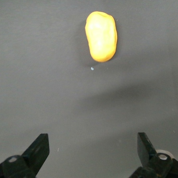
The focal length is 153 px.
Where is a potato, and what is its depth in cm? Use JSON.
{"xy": [101, 36], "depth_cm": 27.9}
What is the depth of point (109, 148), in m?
0.390
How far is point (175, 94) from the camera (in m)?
0.369
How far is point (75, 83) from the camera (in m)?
0.338
